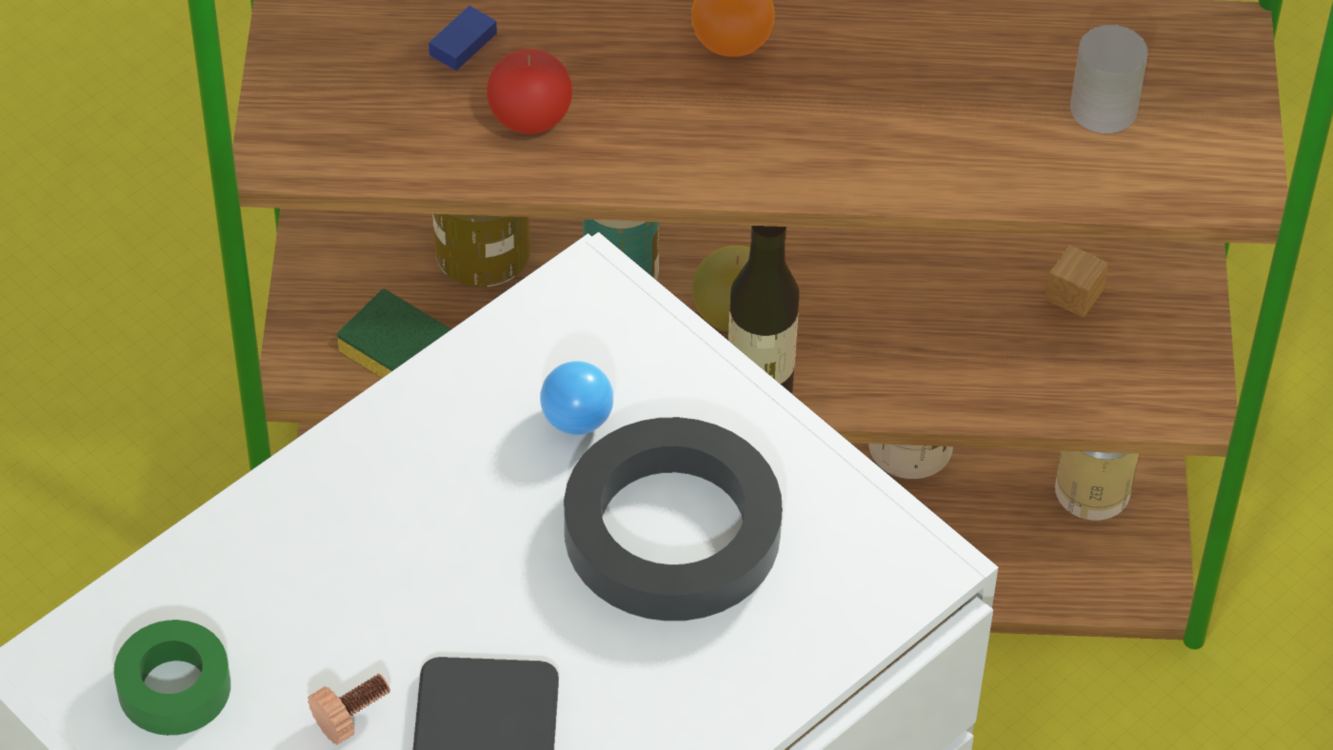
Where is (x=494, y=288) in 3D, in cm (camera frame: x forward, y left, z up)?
(328.8, 15.8, 7.9)

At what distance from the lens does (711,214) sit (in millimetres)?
2964

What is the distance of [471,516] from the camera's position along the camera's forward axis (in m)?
1.894

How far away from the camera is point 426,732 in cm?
180.2

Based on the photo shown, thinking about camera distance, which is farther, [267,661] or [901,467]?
[901,467]

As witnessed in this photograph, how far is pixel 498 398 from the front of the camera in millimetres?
1942

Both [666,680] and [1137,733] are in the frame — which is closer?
[666,680]

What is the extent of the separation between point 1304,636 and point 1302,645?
1.2 centimetres

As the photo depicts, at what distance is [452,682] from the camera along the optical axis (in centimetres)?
182.0

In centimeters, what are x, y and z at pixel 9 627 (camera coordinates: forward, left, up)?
(343.2, 63.1, -24.3)

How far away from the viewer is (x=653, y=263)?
3248 mm

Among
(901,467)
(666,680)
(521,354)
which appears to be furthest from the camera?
(901,467)

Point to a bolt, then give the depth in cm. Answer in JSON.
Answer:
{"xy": [345, 706], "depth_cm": 178.9}

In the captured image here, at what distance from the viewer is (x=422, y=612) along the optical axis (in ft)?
6.090

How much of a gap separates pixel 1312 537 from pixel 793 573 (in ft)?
5.711

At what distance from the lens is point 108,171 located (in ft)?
12.414

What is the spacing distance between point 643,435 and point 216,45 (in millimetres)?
1019

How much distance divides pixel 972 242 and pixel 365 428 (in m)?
1.480
